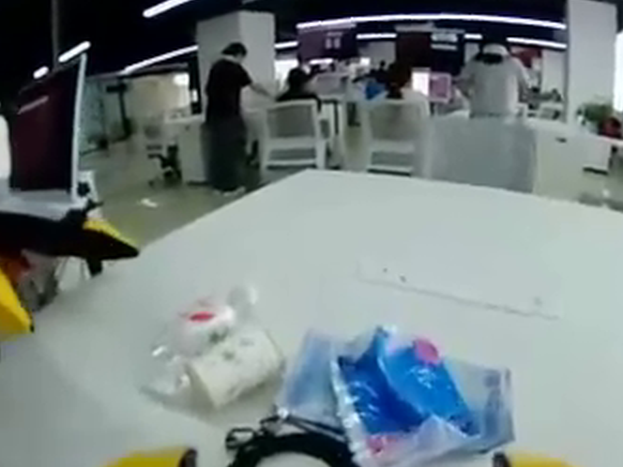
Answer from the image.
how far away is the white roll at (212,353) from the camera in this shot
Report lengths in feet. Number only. 1.1
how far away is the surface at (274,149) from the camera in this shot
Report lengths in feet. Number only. 9.9
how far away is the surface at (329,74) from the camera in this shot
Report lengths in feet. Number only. 11.8
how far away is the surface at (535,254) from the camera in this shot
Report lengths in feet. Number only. 2.0
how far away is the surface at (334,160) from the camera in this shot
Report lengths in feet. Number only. 11.4
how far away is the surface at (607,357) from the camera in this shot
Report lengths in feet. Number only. 1.1
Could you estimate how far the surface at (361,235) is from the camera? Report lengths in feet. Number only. 2.4
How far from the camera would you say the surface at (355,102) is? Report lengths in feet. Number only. 11.9
